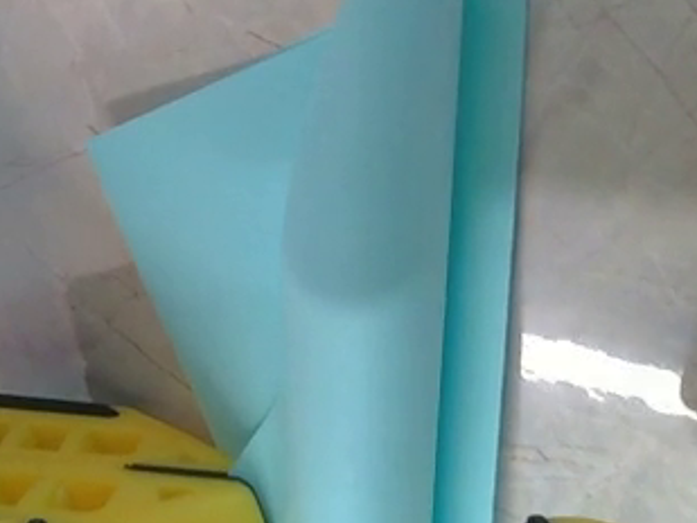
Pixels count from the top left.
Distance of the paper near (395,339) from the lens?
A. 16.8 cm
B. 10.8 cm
B
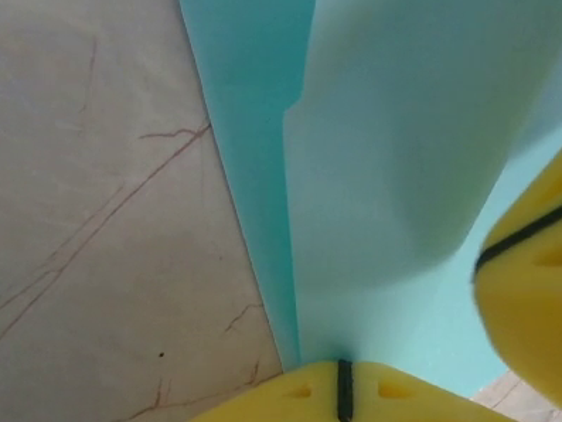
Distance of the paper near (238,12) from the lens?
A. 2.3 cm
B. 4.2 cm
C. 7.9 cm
C
